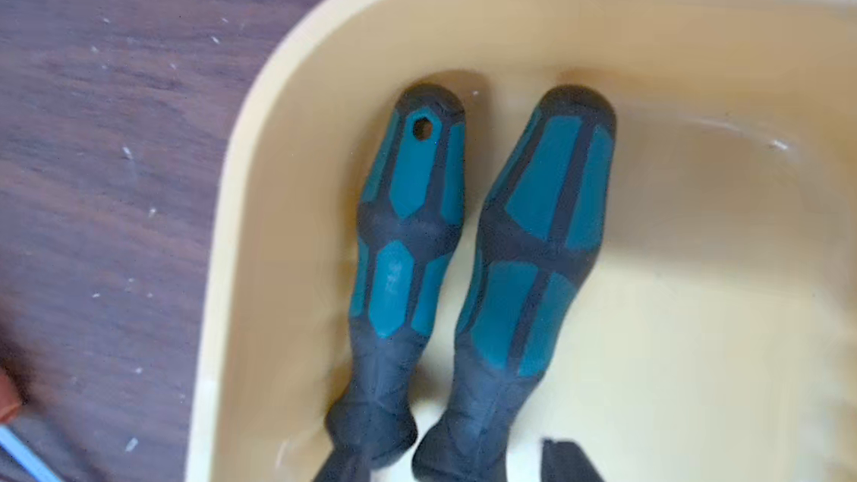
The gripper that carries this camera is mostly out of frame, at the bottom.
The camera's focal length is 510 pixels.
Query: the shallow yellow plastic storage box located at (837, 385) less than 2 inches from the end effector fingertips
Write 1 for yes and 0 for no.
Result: 0
